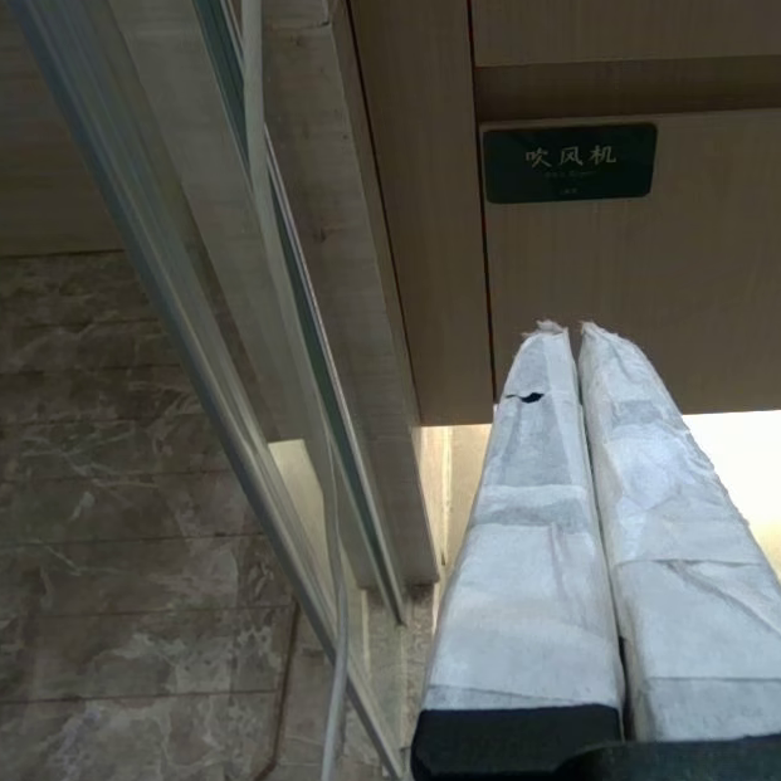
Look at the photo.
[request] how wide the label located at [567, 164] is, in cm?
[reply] 4.7 centimetres
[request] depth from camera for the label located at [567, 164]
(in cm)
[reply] 47.5 centimetres
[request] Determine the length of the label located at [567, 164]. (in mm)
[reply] 102 millimetres
